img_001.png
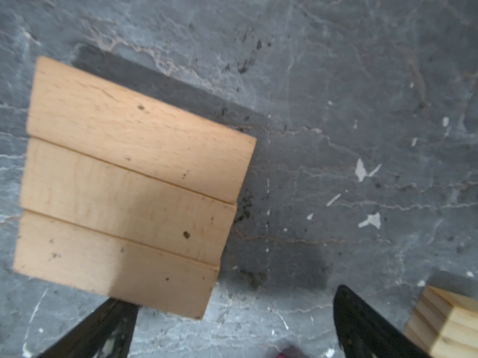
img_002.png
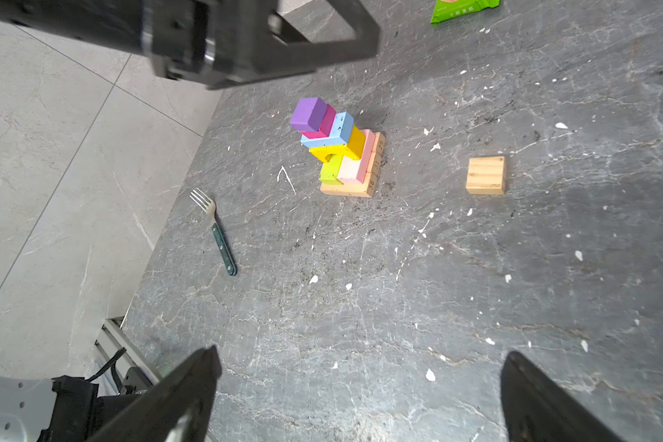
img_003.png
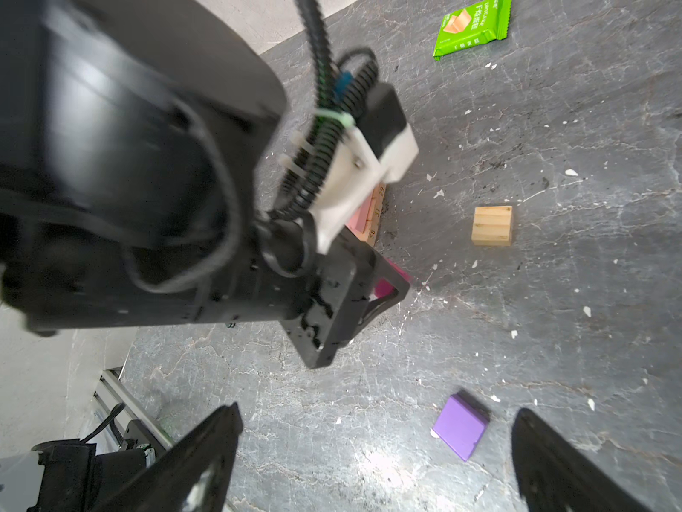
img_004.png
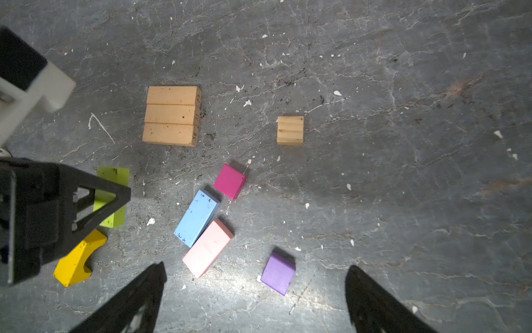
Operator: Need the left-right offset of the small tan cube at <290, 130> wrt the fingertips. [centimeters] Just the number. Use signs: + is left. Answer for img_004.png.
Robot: -4.4
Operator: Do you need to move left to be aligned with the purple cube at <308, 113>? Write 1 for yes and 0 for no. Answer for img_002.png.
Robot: 1
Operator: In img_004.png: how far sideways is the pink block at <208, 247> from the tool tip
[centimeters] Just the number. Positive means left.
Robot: 5.3
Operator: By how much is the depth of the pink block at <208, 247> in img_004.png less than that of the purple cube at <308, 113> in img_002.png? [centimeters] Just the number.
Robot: 7.7
